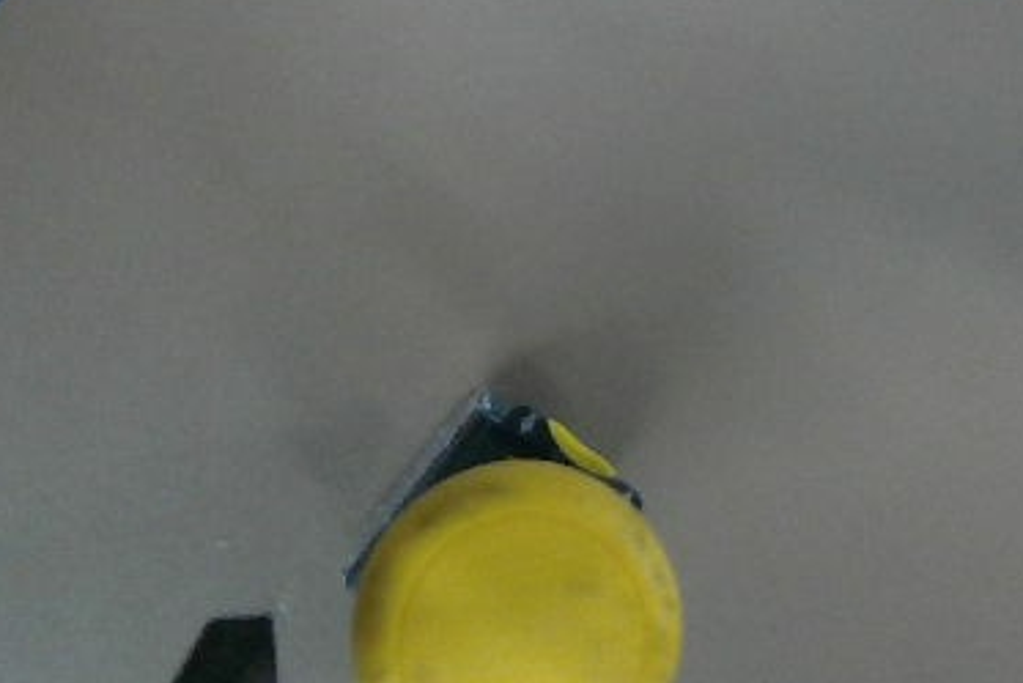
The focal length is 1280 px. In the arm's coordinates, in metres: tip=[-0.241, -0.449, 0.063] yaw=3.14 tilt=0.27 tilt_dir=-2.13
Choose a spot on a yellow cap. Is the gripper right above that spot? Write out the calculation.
Yellow cap: pixel (516, 634)
Going straight down, the gripper lands at: (648, 632)
Error right in the image ≈ -0.017 m
Error up in the image ≈ 0.000 m
Image right, in the arm's axes = (cos(yaw), sin(yaw)) = (cos(3.14), sin(3.14)) = (-1.000, 0.002)
Image up, in the arm's axes = (-sin(yaw), cos(yaw)) = (-0.002, -1.000)
Move = error right × image right + error up × image up = -0.017 × (-1.000, 0.002) + 0.000 × (-0.002, -1.000) = (0.017, 0.000) m
New position = tip + move = (-0.241, -0.449) + (0.017, 0.000) = (-0.224, -0.449) m
Length of the move = √(0.017² + 0.000²) = 0.017 m
Lined up (within 0.02 m)? 0.017 < 0.02, so yes
